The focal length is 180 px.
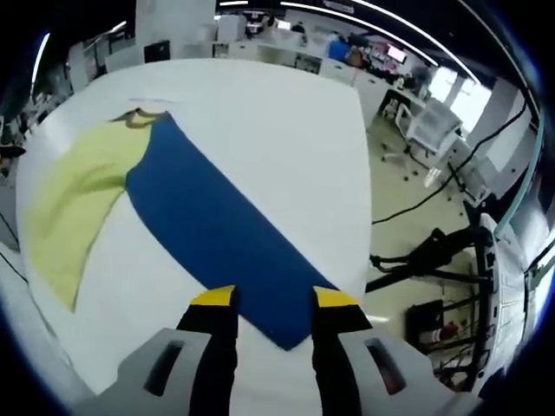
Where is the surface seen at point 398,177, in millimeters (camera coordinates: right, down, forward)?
(1339, -343, 1649)

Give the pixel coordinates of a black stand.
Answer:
(442, 251)

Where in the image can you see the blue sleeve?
(225, 238)

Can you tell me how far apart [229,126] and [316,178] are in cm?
19.2

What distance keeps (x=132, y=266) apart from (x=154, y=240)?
0.044m

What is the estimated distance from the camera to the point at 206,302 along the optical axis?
0.088m

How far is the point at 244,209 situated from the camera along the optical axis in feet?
0.717

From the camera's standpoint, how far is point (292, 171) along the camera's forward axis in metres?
0.273

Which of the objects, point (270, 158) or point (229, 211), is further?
point (270, 158)

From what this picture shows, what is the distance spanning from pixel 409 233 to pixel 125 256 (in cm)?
173.1

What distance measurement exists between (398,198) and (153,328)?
1.879 meters

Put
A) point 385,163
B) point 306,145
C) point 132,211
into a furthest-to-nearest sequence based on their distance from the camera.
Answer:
point 385,163, point 306,145, point 132,211

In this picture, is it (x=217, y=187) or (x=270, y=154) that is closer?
(x=217, y=187)

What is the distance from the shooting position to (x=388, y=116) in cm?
282.6

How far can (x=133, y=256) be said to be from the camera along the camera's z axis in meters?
0.163

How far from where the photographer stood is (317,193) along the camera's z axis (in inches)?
10.05

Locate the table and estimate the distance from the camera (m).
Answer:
[277, 121], 0.355 m

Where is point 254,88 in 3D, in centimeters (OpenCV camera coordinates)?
(-6.0, -35.8, 46.3)

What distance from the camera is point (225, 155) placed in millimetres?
273

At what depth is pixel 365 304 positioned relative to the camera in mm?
875
